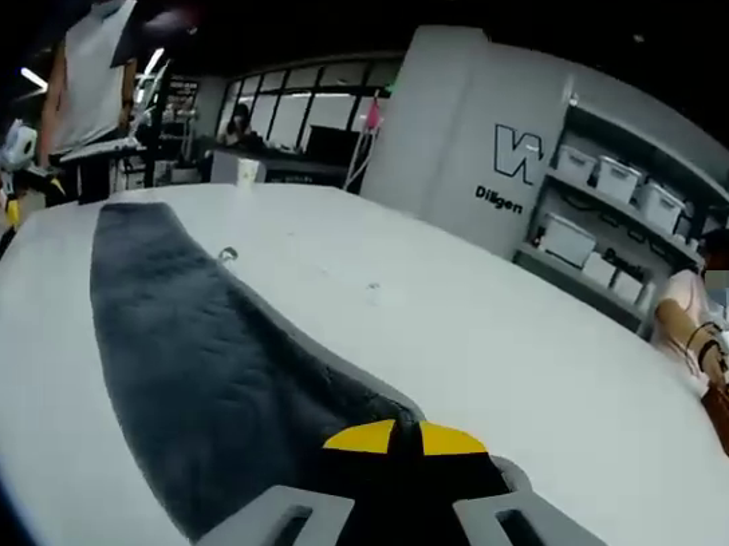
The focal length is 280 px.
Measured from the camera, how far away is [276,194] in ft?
2.717

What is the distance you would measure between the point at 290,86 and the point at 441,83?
3332 mm

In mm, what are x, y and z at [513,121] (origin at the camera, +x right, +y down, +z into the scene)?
(1294, -1414, 2039)

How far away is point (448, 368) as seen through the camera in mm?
270

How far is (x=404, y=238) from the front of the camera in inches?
27.52

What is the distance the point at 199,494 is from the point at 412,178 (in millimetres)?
2757

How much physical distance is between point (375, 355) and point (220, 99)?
784.5 cm

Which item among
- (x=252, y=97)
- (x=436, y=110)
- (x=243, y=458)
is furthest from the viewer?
(x=252, y=97)

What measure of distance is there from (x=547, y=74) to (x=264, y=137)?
4769 millimetres

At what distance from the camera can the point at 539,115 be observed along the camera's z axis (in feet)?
6.185

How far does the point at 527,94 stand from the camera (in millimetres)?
1894

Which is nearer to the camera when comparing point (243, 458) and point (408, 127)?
point (243, 458)

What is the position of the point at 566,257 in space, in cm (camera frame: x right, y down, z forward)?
(145.7, -13.9, 169.0)

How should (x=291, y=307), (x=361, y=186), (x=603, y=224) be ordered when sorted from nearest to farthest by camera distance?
(x=291, y=307), (x=603, y=224), (x=361, y=186)

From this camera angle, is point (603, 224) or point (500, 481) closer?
point (500, 481)

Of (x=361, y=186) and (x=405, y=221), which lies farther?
(x=361, y=186)

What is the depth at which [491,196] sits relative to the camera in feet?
7.590

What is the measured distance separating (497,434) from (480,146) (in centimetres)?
263.6

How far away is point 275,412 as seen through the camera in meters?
0.168

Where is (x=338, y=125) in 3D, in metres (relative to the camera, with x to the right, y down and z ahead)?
(-0.429, -2.174, 3.759)

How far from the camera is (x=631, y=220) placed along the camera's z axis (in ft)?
5.050

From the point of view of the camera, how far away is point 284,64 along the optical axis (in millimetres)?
4201

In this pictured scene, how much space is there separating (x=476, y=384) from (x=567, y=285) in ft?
7.539
